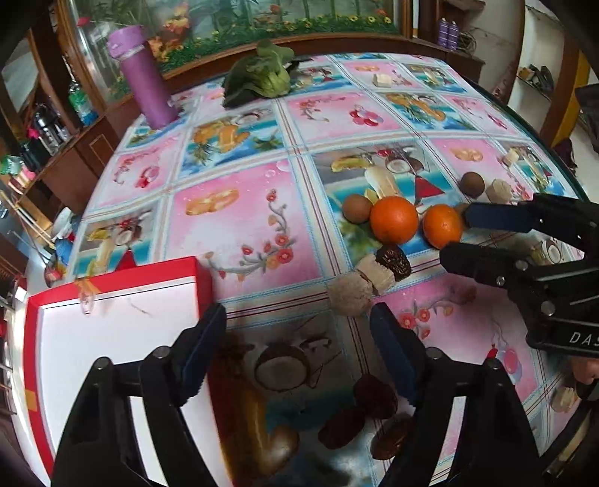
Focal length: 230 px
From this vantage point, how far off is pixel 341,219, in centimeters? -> 17.4 centimeters
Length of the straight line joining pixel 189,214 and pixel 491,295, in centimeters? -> 26.5 centimeters
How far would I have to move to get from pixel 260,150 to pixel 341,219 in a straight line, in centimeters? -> 12.4 centimeters
